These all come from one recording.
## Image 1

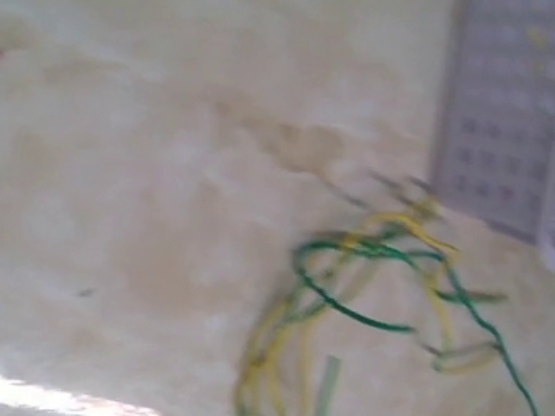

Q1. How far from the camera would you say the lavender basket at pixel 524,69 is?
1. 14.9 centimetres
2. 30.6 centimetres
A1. 2. 30.6 centimetres

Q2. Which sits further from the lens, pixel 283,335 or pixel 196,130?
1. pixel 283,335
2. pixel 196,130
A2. 1. pixel 283,335

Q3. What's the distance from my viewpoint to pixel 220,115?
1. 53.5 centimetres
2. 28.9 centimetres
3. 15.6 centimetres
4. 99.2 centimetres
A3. 2. 28.9 centimetres

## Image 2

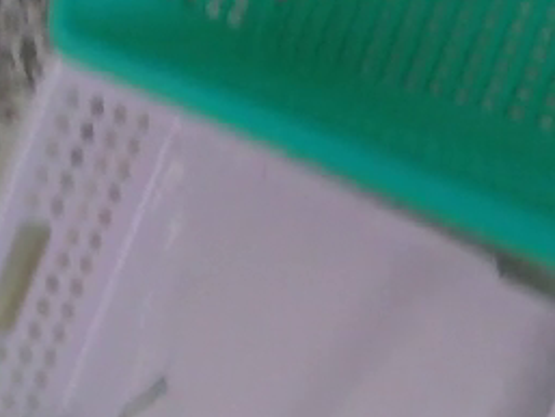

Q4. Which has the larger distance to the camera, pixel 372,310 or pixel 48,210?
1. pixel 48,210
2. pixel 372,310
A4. 1. pixel 48,210

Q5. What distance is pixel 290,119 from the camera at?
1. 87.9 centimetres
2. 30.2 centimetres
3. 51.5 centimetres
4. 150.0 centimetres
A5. 2. 30.2 centimetres

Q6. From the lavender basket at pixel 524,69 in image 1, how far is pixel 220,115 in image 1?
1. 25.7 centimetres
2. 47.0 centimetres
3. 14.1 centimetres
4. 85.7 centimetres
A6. 3. 14.1 centimetres

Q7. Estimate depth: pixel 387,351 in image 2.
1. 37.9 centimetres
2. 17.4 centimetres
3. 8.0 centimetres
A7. 1. 37.9 centimetres

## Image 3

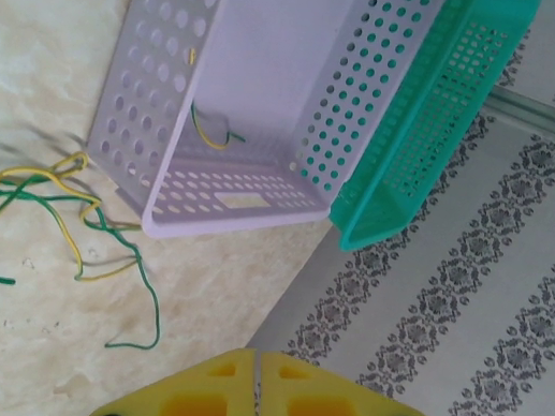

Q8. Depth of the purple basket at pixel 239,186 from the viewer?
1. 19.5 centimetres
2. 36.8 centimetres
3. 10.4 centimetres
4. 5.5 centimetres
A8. 2. 36.8 centimetres

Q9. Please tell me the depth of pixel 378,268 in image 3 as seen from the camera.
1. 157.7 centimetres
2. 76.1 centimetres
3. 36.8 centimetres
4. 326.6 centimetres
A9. 2. 76.1 centimetres

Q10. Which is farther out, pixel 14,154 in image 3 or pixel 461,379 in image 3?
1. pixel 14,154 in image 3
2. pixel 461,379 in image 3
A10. 2. pixel 461,379 in image 3

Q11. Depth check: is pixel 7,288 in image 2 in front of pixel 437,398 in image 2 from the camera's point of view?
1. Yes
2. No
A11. 2. No

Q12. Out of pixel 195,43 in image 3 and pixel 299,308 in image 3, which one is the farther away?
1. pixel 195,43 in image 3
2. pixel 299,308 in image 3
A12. 2. pixel 299,308 in image 3

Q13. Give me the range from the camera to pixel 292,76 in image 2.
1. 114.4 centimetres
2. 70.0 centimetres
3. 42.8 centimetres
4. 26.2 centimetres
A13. 3. 42.8 centimetres

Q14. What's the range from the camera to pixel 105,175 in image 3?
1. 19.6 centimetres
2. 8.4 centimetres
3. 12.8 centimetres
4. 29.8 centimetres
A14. 4. 29.8 centimetres

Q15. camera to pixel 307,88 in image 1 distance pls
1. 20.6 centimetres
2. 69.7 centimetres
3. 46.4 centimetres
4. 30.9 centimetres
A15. 4. 30.9 centimetres

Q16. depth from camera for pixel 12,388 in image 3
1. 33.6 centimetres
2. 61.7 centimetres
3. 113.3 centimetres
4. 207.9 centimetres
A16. 1. 33.6 centimetres

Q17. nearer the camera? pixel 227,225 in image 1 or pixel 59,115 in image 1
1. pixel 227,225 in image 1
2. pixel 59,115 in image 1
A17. 2. pixel 59,115 in image 1

